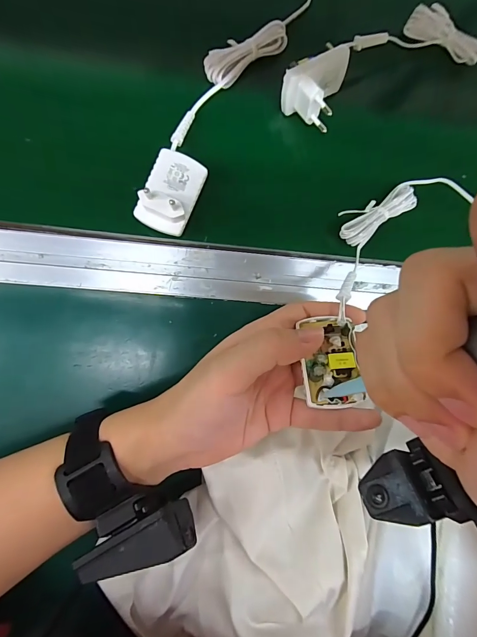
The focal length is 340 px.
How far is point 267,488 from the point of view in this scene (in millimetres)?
245

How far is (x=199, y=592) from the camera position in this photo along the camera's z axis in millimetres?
262

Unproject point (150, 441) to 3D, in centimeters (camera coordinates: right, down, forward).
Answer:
(-5.0, 6.9, 19.9)

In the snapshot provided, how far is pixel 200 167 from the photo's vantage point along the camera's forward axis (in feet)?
0.86

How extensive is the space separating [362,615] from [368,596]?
13mm

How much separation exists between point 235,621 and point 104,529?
11.2 centimetres

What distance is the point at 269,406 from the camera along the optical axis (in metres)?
0.23

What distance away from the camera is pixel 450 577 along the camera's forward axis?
26.4 cm

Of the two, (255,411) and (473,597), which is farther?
(473,597)

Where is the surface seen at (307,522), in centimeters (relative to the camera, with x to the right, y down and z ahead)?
(4.9, 14.2, 24.5)

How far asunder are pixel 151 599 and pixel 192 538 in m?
0.09

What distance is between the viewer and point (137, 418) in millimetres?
206

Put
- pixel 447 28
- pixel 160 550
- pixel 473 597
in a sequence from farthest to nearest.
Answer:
pixel 447 28, pixel 473 597, pixel 160 550

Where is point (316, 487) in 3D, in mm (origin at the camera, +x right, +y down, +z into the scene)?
(56, 121, 252)

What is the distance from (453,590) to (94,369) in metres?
0.32

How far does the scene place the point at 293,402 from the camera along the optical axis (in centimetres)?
23.2

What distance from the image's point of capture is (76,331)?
272 mm

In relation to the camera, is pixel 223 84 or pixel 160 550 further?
pixel 223 84

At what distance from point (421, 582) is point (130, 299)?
0.32 m

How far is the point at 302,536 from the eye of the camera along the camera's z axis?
0.794 feet

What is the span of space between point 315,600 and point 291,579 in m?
0.02

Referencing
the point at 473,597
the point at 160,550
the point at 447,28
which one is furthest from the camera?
the point at 447,28
